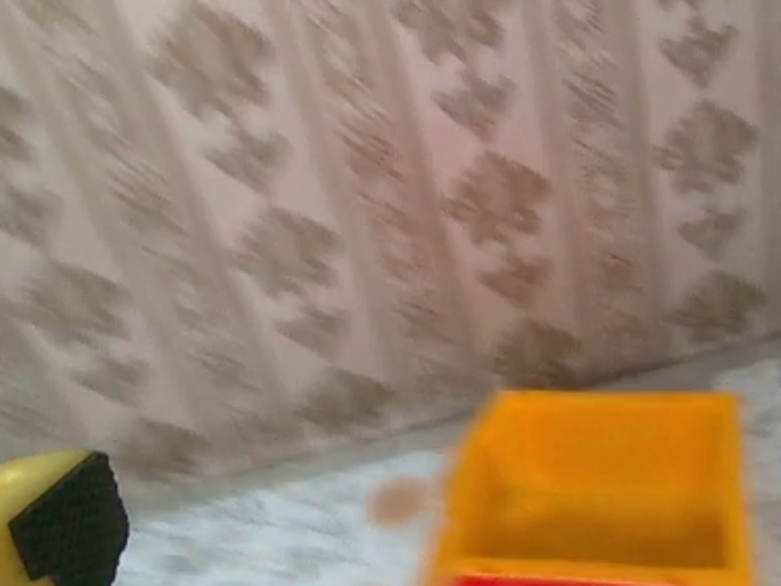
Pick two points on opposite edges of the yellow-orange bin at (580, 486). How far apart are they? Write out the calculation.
Real size ≈ 16.8 cm
Edge pixels: (446, 493), (742, 491)
Apparent size = √((742 - 446)² + (493 - 491)²) = 296 px
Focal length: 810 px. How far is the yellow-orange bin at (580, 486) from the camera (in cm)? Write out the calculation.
Depth = focal length × real size / apparent size = 810 × 16.8 / 296 = 46.0 cm
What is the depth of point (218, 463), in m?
0.591
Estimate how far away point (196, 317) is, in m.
0.530
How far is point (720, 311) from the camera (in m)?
0.595
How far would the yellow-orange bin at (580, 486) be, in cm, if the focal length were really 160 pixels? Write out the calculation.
Depth = focal length × real size / apparent size = 160 × 16.8 / 296 = 9.1 cm
